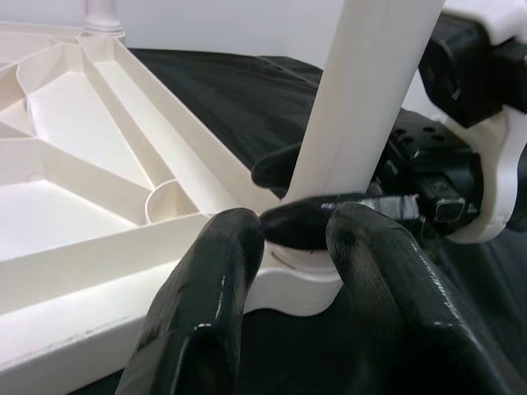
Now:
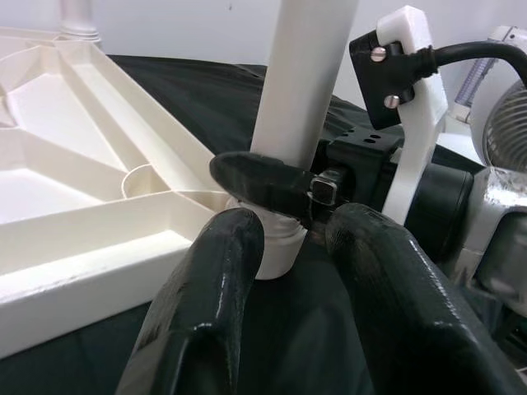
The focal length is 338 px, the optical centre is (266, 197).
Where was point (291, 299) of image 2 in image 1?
[325, 331]
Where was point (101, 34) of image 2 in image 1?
[126, 28]
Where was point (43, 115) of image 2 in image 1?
[64, 118]
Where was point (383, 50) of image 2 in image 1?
moved
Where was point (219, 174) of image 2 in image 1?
moved
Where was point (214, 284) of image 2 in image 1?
on the gripper
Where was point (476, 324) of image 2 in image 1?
on the gripper
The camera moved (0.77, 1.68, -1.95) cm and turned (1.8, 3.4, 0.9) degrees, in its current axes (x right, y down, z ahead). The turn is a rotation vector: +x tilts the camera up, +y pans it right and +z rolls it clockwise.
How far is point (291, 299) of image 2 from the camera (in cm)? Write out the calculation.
In image 1: (325, 331)
Lens distortion: small
Corrected for the turn = (325, 331) rotated by (-1.8, -3.4, -0.9) degrees = (307, 341)
Shift in y = 341 - 299 = 42 px
Pixels from centre = 341 - 197 = 144 px
Depth = (focal length * move down - pixels from centre * move ahead) / shift = (338 * 1.68 - 144 * (-1.95)) / 42 = (567.84 - (-280.8)) / 42 = 848.64 / 42 = 20.2 cm
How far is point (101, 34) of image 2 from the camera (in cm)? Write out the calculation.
In image 1: (126, 28)
Lens distortion: small
Corrected for the turn = (126, 28) rotated by (-1.8, -3.4, -0.9) degrees = (102, 39)
Shift in y = 39 - 34 = 5 px, too small to triangulate
Depth by eye ~ 48.7 cm
